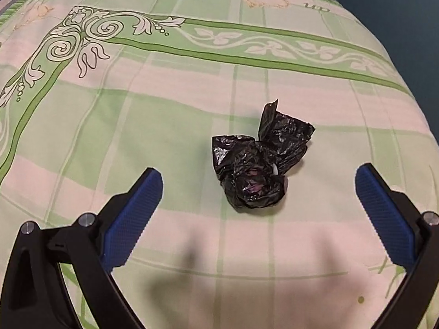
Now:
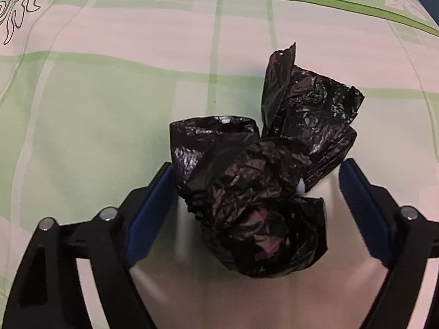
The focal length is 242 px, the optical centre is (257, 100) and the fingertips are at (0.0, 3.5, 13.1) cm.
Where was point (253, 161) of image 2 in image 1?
[251, 150]
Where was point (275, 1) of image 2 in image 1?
[270, 70]
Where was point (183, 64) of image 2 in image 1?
[215, 108]
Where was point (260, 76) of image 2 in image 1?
[258, 117]
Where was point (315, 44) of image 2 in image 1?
[293, 98]
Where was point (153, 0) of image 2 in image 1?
[193, 66]
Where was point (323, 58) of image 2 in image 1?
[298, 106]
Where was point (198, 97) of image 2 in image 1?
[224, 126]
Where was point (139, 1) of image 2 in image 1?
[184, 65]
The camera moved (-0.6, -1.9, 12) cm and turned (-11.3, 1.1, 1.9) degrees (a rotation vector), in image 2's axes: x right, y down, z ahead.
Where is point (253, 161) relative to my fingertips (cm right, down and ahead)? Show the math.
In image 1: (251, 150)
Lens distortion: small
Corrected for the turn = (251, 150) rotated by (11.3, -1.1, -1.9) degrees = (247, 102)
Shift in y = 102 - 161 = -59 px
Pixels from centre = 102 - 100 = 2 px
Depth = (focal length × move down - pixels from centre × move ahead) / shift = (242 × (-1.9) - 2 × 12) / (-59) = (-459.8 - 24) / (-59) = -483.8 / (-59) = 8.2 cm
Right of the camera = (x - centre x) × depth / focal length = (253 - 257) × 8.2 / 242 = -0.1 cm
Down from the camera = (y - centre y) × depth / focal length = (161 - 100) × 8.2 / 242 = 2.1 cm
From the fingertips = (right, down, depth) - fingertips = (-0.1, 2.1, 8.2) - (0.0, 3.5, 13.1) = (-0.1, -1.4, -4.9) cm
Would closing now pinch that exact spot? no
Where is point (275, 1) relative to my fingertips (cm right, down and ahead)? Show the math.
In image 1: (270, 70)
Lens distortion: too large to triangulate
Estimated depth ≈ 20.2 cm
Right of the camera ≈ 1.6 cm
Down from the camera ≈ -8.9 cm
From the fingertips = (right, down, depth) - fingertips = (1.6, -8.9, 20.2) - (0.0, 3.5, 13.1) = (1.6, -12.4, 7.1) cm
Would closing now pinch that exact spot? no
